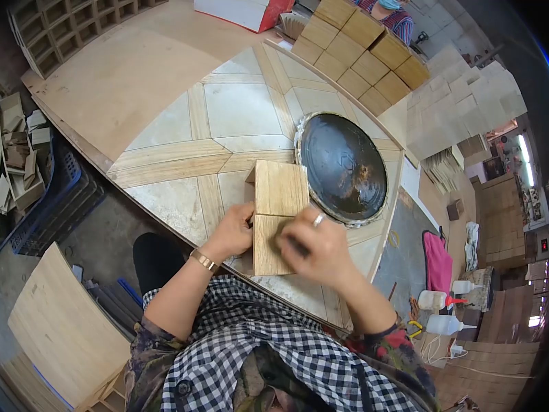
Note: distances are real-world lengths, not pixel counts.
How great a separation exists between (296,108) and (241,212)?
341 mm

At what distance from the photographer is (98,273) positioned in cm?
73.1

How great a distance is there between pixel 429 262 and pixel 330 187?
0.474m

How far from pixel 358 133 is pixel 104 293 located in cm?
99.5

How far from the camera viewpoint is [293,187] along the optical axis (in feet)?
1.095

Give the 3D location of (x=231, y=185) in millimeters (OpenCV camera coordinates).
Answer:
(-80, -39, 391)

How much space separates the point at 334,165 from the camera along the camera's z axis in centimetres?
47.9

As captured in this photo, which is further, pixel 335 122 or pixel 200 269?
pixel 335 122

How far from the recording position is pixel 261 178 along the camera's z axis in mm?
316

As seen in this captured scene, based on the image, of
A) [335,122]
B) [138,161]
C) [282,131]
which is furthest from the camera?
[335,122]

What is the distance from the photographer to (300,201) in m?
0.331

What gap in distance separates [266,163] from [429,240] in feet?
2.046

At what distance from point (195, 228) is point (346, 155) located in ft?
1.293

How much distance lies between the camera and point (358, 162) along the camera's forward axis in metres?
0.515

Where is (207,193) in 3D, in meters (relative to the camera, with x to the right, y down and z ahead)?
(-0.121, -0.023, 0.369)

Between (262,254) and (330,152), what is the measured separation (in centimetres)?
31.3

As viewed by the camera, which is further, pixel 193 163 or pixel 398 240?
pixel 398 240

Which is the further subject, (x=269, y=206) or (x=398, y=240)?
(x=398, y=240)

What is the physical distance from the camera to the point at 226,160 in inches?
15.68

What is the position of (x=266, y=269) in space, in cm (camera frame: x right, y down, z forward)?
(-1.1, 8.9, 28.6)

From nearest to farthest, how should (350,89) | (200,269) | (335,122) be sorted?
1. (200,269)
2. (335,122)
3. (350,89)

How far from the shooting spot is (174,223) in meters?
0.337

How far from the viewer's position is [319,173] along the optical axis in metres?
0.454
